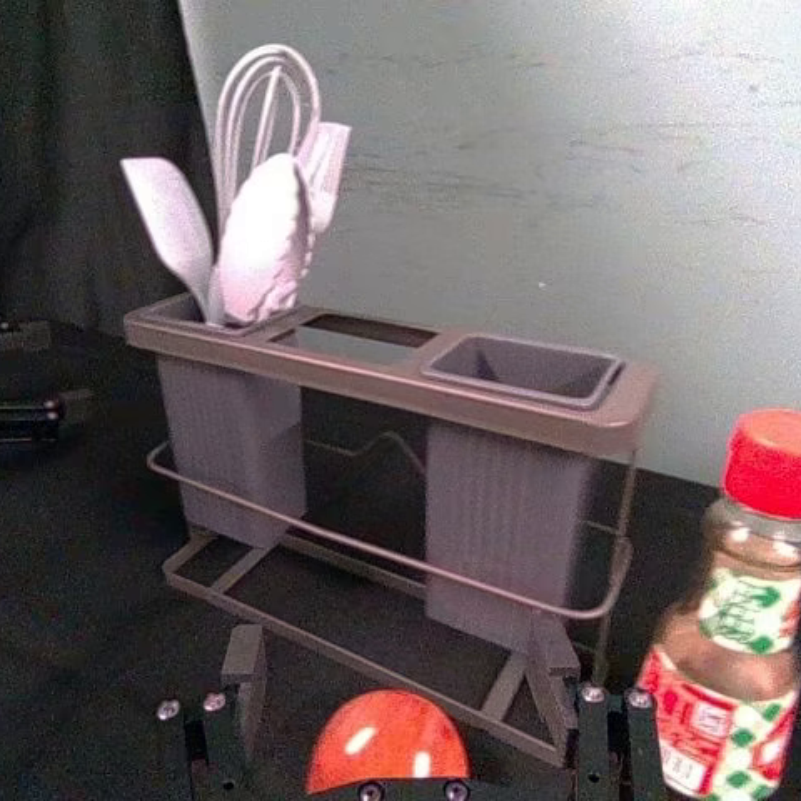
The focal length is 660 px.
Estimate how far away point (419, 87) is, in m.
0.763
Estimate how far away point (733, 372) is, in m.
0.702
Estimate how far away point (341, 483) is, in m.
0.479
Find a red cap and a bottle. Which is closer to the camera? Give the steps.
Red cap: pixel (783, 471), depth ≈ 20.2 cm
Bottle: pixel (721, 671), depth ≈ 22.6 cm
Depths: 20.2 < 22.6
Answer: red cap
